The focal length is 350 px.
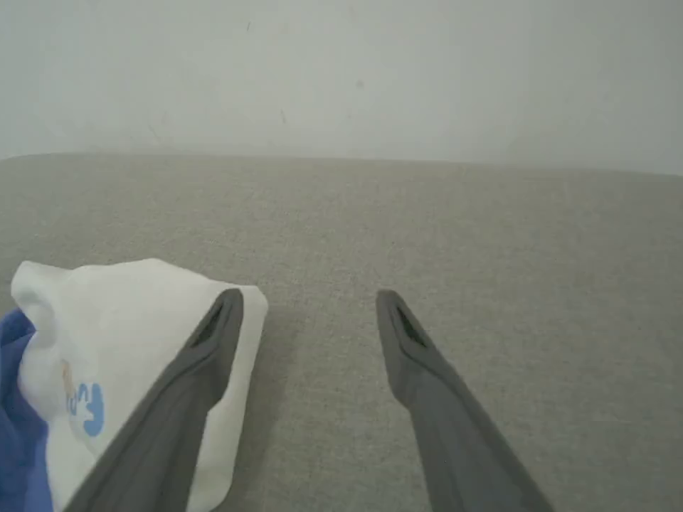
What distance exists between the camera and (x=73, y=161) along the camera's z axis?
1.631 ft

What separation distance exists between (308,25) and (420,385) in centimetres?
50.8

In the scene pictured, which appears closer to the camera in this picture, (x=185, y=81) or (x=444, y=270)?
(x=444, y=270)

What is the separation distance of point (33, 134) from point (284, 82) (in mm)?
590

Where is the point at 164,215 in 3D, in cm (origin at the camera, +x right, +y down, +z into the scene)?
(-18.5, -4.3, 35.1)

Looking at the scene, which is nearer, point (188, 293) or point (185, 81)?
point (188, 293)

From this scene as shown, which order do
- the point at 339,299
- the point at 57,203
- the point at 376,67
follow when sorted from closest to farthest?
the point at 339,299 → the point at 57,203 → the point at 376,67

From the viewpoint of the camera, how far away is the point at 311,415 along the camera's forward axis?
200 mm

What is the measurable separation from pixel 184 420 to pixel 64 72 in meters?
0.76

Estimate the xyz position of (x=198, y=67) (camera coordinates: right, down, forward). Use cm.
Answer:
(-22.2, -29.2, 52.1)

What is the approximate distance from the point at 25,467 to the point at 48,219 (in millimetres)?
292

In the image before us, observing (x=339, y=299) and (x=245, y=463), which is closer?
(x=245, y=463)

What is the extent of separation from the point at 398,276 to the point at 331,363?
0.09 m

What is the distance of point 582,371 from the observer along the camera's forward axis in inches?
8.46

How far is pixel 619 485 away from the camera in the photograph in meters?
0.17

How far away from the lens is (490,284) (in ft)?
0.87

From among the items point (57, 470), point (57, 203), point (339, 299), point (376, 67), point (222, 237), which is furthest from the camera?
point (376, 67)

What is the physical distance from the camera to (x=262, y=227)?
0.33 m

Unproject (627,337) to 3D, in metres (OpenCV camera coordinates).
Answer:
(0.180, 0.051, 0.232)

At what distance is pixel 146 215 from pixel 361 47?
1.145ft

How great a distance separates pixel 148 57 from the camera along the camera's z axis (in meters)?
0.52

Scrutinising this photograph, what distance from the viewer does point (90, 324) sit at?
0.556 feet

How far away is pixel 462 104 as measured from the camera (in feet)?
1.64
